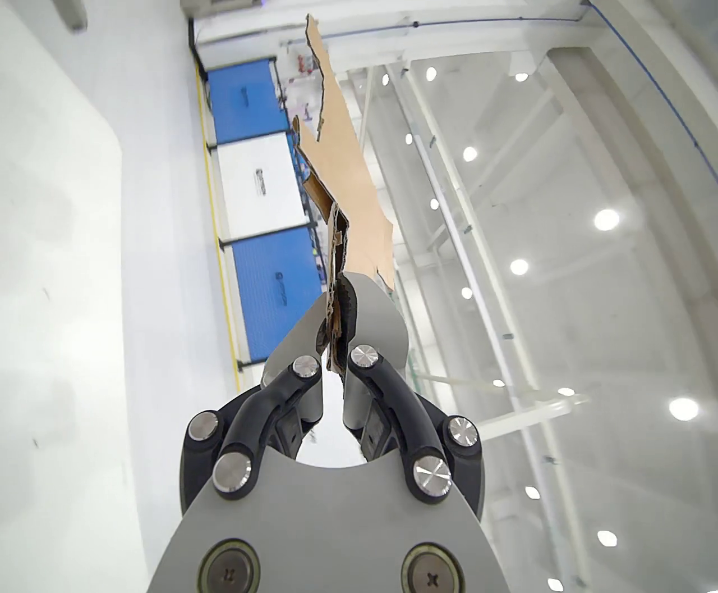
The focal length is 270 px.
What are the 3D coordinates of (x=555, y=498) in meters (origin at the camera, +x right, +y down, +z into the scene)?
(2.799, 2.723, 3.267)

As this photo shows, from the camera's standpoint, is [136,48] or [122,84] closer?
[122,84]

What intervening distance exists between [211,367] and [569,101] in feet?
14.570

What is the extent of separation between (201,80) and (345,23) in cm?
194.3

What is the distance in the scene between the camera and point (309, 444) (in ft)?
9.005

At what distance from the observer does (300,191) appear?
330.1 centimetres

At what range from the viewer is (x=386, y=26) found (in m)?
3.012

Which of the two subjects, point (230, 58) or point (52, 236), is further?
point (230, 58)

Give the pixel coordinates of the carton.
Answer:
(342, 185)

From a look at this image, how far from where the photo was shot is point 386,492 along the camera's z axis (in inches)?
2.21

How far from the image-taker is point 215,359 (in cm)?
230.2

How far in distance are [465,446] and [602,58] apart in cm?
454.0

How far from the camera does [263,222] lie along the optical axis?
325.9 centimetres

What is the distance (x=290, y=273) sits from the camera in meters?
3.194

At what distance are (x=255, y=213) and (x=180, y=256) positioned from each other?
1357 mm

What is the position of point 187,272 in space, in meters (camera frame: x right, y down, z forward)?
(-1.240, -0.142, 2.152)

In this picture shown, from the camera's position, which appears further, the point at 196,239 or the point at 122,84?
the point at 196,239

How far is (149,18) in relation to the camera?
2.198m
